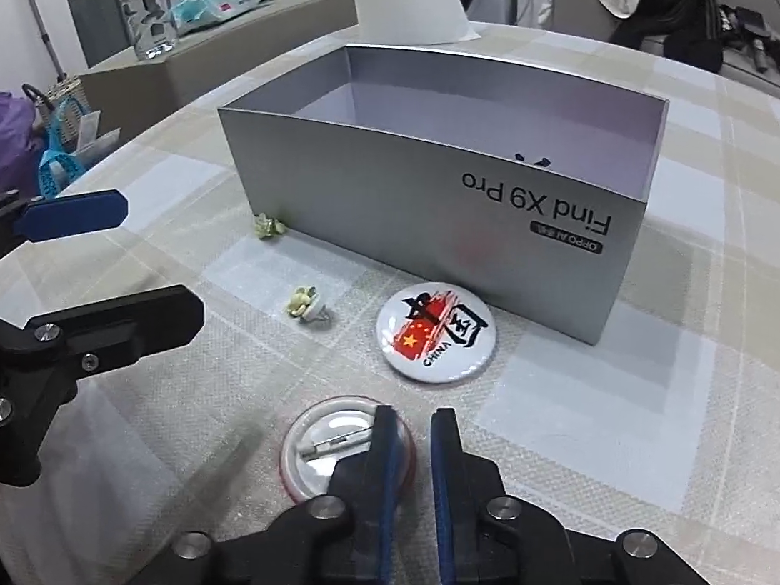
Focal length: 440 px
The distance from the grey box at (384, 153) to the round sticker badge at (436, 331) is 6.4 cm.
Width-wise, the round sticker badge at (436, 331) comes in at 4.2 cm.
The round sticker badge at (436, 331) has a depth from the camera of 15.3 cm.
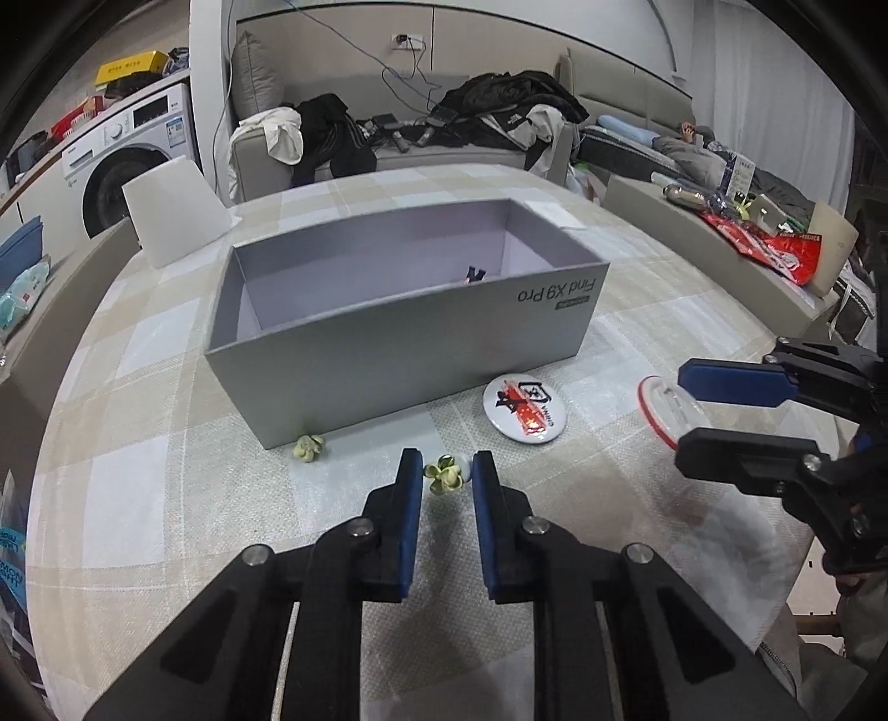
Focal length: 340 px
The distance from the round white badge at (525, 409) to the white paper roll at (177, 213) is 41.0 cm.
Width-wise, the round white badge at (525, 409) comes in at 4.2 cm.
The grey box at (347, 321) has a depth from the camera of 11.5 cm.
